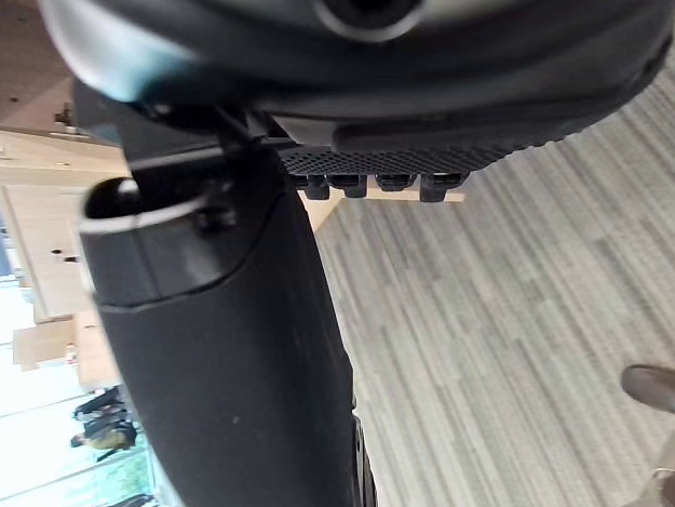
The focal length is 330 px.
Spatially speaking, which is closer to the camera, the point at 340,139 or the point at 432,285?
the point at 340,139

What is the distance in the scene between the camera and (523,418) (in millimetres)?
703

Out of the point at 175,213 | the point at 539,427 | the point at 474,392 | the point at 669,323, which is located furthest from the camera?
the point at 474,392

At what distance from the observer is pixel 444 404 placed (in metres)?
0.873

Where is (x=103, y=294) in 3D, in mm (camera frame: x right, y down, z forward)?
(-34, 6, 47)

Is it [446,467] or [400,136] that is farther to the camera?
[446,467]

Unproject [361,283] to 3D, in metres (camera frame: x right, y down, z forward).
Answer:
(0.084, 0.106, 1.137)

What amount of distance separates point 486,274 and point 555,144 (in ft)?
0.986

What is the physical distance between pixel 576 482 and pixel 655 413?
0.222 metres

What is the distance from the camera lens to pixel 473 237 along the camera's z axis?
78.0cm

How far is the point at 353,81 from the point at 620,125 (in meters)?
0.718

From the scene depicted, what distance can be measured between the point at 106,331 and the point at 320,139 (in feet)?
0.158

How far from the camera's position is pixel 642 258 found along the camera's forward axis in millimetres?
526

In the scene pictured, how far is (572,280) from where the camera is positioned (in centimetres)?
61.3

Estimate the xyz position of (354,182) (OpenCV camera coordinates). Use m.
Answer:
(0.008, -0.031, 0.142)

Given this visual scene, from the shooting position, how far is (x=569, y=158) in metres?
0.608

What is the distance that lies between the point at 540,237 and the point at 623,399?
0.323 metres

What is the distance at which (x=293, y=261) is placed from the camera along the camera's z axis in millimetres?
57

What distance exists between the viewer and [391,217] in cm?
100.0

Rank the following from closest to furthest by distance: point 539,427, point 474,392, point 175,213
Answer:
point 175,213
point 539,427
point 474,392

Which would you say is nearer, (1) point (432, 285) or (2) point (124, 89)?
(2) point (124, 89)

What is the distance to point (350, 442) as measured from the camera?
0.067 m

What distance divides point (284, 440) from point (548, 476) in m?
0.878
